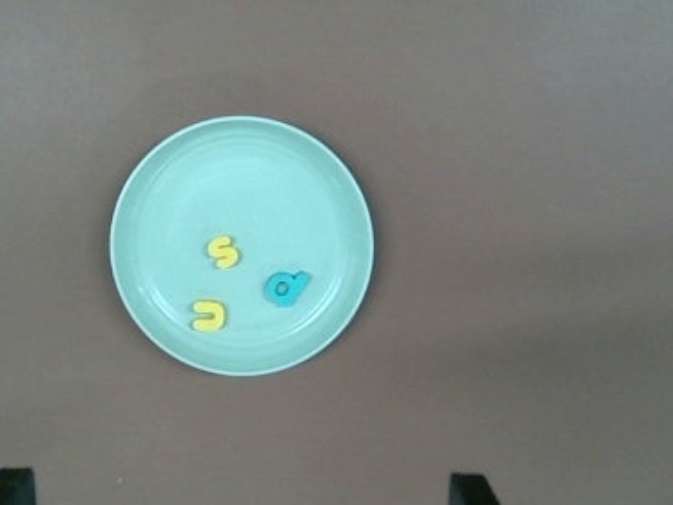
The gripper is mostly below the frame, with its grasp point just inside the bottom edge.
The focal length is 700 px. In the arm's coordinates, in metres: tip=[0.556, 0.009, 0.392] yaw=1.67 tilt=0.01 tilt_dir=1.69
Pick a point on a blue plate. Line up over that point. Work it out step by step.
Blue plate: at (240, 240)
Going straight down, the gripper lands at: (269, 252)
Error right in the picture: about -0.023 m
Error up in the picture: about 0.010 m
Picture right, in the arm's axes = (cos(yaw), sin(yaw)) = (cos(1.67), sin(1.67)) = (-0.099, 0.995)
Picture up, in the arm's axes = (-sin(yaw), cos(yaw)) = (-0.995, -0.099)
Move = error right * picture right + error up * picture up = -0.023 * (-0.099, 0.995) + 0.010 * (-0.995, -0.099) = (-0.008, -0.024) m
New position = tip + move = (0.556, 0.009) + (-0.008, -0.024) = (0.548, -0.015) m
Distance to move = sqrt((-0.008)^2 + (-0.024)^2) = 0.025 m
Already lined up (within 0.02 m)? 0.025 >= 0.02, so no
